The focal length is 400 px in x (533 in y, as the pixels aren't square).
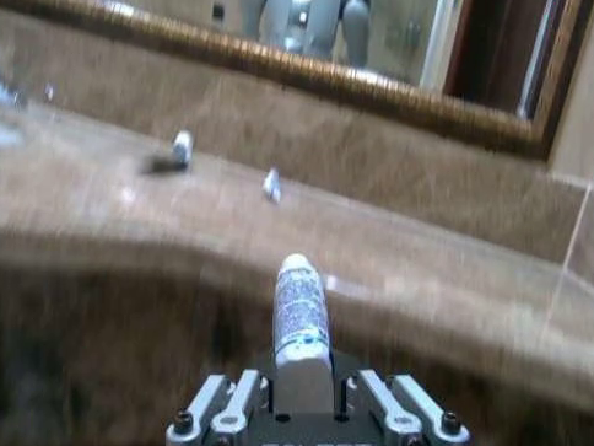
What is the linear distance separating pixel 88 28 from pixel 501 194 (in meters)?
0.810

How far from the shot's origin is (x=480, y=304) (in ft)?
1.488

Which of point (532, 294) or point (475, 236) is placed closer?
point (532, 294)

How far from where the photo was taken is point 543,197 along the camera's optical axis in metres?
0.730

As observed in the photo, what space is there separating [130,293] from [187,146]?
32.6 cm

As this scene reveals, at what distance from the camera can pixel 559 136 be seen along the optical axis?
0.722 metres

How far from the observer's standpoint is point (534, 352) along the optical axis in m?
0.390

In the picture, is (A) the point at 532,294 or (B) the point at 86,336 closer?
(B) the point at 86,336

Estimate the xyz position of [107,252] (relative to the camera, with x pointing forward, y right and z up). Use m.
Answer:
(0.360, -0.174, -0.020)

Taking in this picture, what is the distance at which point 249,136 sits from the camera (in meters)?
0.767

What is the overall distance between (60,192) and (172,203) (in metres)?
0.119

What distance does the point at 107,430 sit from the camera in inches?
15.27

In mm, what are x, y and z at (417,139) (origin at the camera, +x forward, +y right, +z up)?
(738, 217, 113)

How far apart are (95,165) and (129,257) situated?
0.219 m

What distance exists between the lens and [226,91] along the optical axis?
2.495ft

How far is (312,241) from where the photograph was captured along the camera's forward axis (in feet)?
1.610

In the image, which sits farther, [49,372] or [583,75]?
[583,75]
